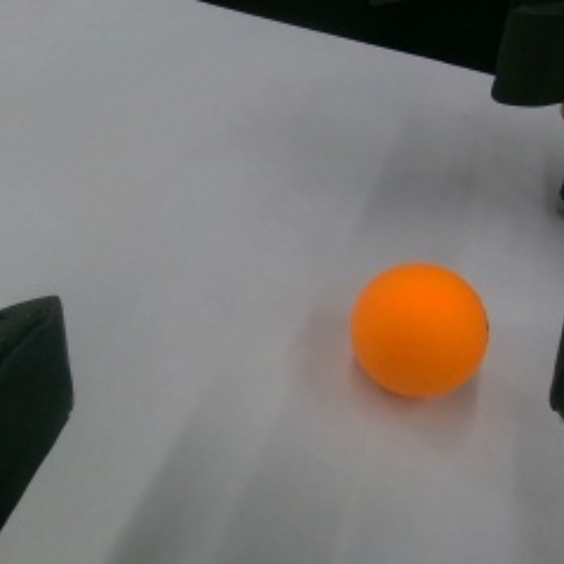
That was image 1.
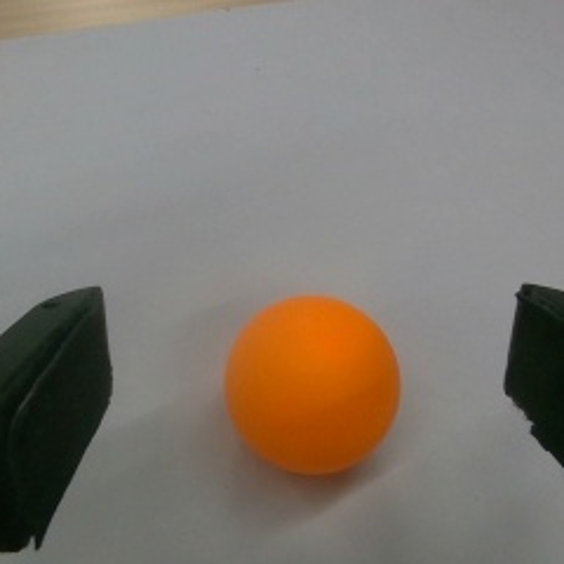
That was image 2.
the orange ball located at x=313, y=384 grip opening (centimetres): 3.8
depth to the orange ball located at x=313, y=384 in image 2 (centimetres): 10.1
